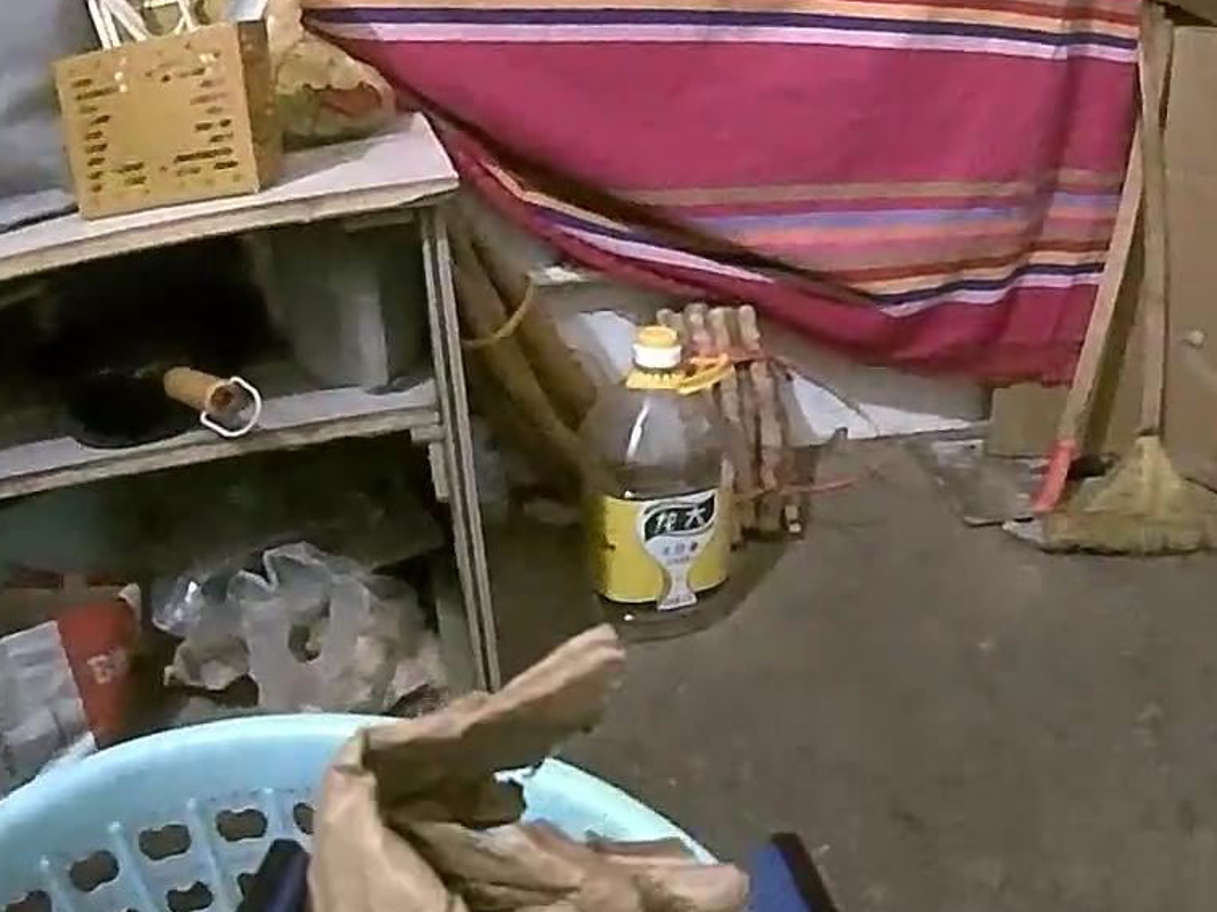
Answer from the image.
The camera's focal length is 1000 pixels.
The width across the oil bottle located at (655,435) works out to 0.151 metres.
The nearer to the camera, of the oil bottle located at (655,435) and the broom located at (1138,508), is the oil bottle.
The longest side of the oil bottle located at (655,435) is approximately 0.321 metres.
